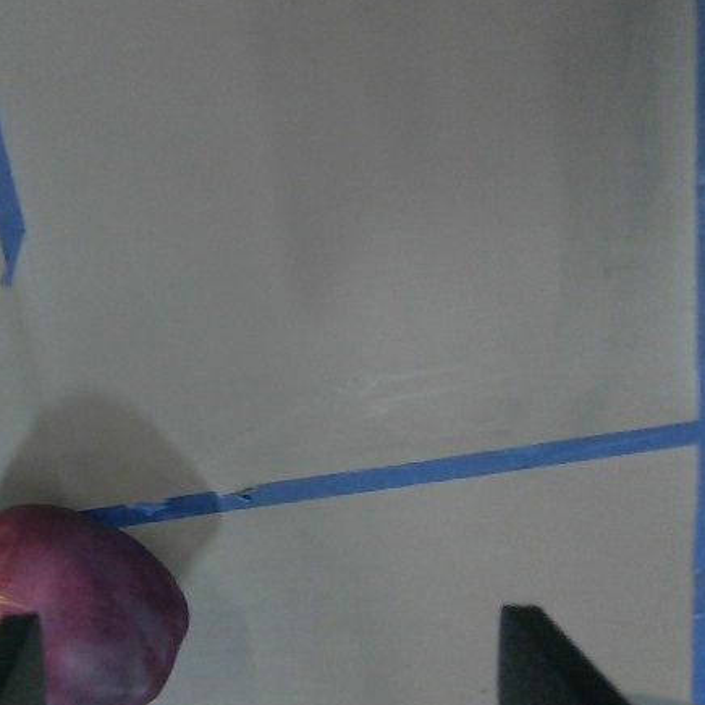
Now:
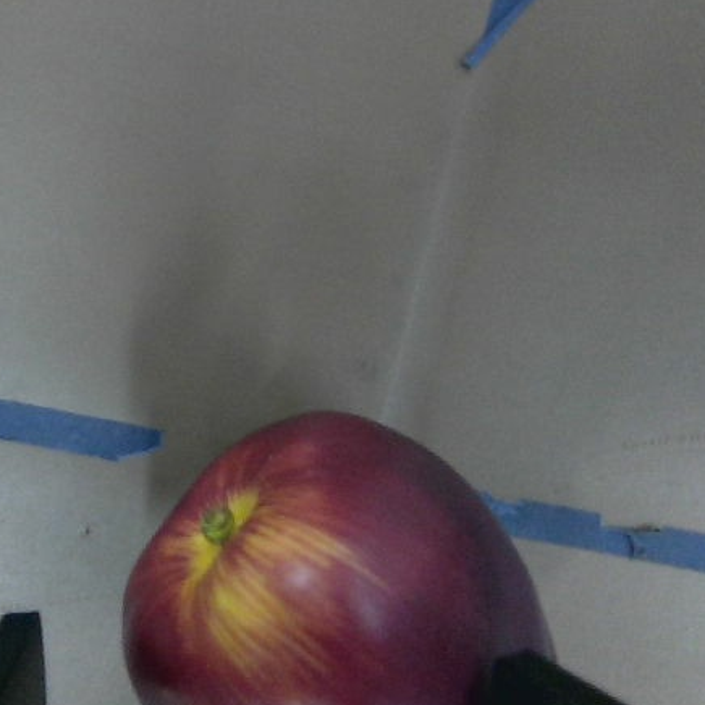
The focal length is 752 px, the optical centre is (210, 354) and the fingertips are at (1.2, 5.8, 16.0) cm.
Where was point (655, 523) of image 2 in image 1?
[253, 484]
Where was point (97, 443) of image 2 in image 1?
out of view
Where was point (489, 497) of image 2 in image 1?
[145, 504]
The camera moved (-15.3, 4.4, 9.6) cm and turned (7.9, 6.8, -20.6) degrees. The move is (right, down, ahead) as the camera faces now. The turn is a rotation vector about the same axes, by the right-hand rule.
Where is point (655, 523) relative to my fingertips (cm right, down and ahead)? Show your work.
Same point in image 1: (253, 484)
Lens distortion: small
Corrected for the turn = (253, 484) rotated by (-7.9, -6.8, 20.6) degrees = (96, 584)
Parallax in x = 96 - 655 = -559 px
Pixels from centre = 96 - 210 = -114 px
Depth = (focal length * move right - pixels from centre * move ahead) / parallax = (752 * (-15.3) - (-114) * 9.6) / (-559) = (-11505.6 - (-1094.4)) / (-559) = -10411.2 / (-559) = 18.6 cm
Right of the camera = (x - centre x) * depth / focal length = (655 - 210) * 18.6 / 752 = 11.0 cm
Down from the camera = (y - centre y) * depth / focal length = (523 - 354) * 18.6 / 752 = 4.2 cm
Offset = (right, down, depth) - fingertips = (11.0, 4.2, 18.6) - (1.2, 5.8, 16.0) = (9.8, -1.6, 2.6) cm
Between the fingers? no
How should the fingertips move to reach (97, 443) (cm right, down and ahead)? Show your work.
Same point in image 1: out of view, so can't triangulate
Depth by eye: about 18.1 cm
Right of the camera = (x - centre x) * depth / focal length = (97 - 210) * 18.1 / 752 = -2.7 cm
Down from the camera = (y - centre y) * depth / focal length = (443 - 354) * 18.1 / 752 = 2.1 cm
Offset = (right, down, depth) - fingertips = (-2.7, 2.1, 18.1) - (1.2, 5.8, 16.0) = (-3.9, -3.7, 2.1) cm
Between the fingers? no
